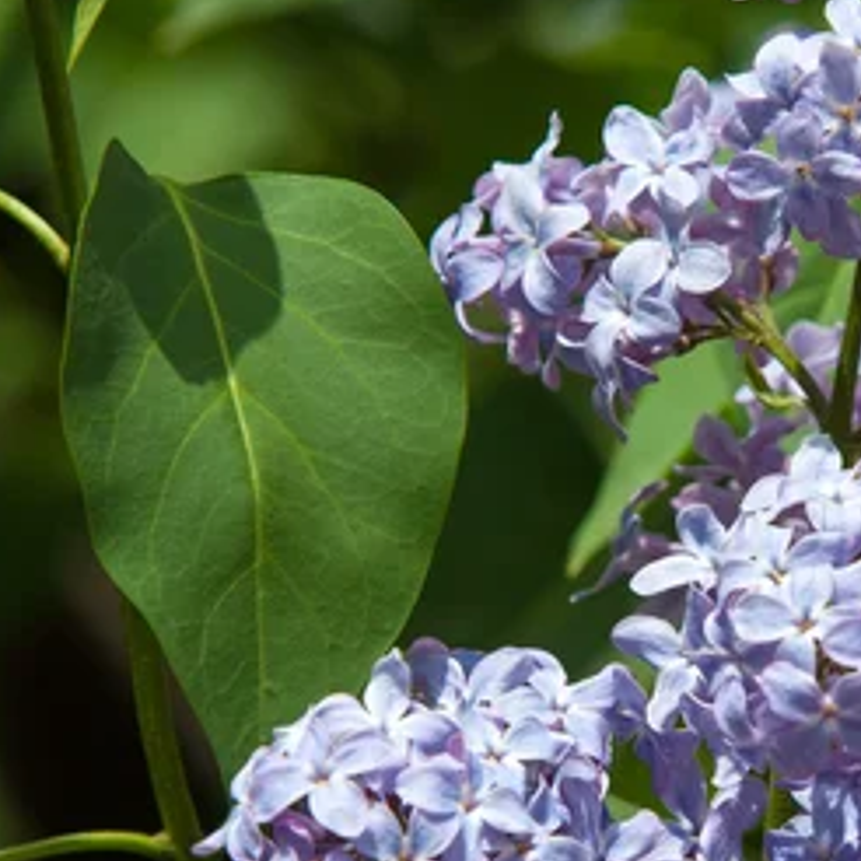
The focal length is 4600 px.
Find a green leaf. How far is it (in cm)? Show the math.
Pixel: (260, 428)
Endpoints: (232, 183), (288, 715)
Apparent size = √((288 − 232)² + (715 − 183)²) = 535 px
Physical size ≈ 5.6 cm
Depth = focal length × physical size / apparent size = 4600 × 5.6 / 535 = 48.1 cm
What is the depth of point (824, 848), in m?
0.453
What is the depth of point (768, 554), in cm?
44.6
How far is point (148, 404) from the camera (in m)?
0.481
